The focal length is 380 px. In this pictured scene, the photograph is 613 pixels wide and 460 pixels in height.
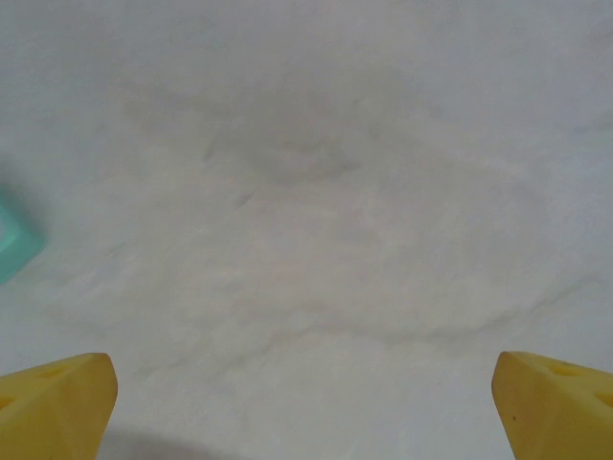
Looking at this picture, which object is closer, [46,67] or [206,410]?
[206,410]

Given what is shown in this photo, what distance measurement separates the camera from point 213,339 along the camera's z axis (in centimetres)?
24.0

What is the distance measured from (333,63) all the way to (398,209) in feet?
0.401

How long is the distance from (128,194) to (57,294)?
77 millimetres

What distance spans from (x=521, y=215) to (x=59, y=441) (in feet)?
0.988

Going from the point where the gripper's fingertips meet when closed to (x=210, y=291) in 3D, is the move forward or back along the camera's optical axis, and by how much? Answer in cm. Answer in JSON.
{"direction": "forward", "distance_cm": 15.2}

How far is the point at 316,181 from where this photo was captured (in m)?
0.267

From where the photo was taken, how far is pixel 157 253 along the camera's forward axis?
0.806ft

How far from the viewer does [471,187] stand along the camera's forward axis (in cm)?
28.0

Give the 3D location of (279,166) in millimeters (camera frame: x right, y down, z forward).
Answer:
(-15, -46, 266)

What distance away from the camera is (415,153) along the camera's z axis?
28.0 centimetres

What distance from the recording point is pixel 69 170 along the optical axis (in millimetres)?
249

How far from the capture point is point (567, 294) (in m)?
0.272

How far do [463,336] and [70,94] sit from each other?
319 millimetres

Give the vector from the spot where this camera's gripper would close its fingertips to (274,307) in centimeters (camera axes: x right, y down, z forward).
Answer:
(-1.8, 1.5, 15.5)

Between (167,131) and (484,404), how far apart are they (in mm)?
285

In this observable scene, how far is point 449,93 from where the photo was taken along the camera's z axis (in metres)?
0.293

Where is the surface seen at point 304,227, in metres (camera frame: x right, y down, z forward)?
(0.002, -0.003, 0.260)

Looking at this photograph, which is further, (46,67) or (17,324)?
(46,67)

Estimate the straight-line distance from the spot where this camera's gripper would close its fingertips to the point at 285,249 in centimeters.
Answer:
16.5

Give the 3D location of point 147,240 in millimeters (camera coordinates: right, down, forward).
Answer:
(-101, 6, 247)

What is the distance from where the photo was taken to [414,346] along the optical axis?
0.252 m

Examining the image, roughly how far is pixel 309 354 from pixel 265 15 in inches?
9.90

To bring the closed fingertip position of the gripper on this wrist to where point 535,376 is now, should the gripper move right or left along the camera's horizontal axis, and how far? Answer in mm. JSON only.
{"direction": "right", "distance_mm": 48}

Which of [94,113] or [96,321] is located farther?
[94,113]
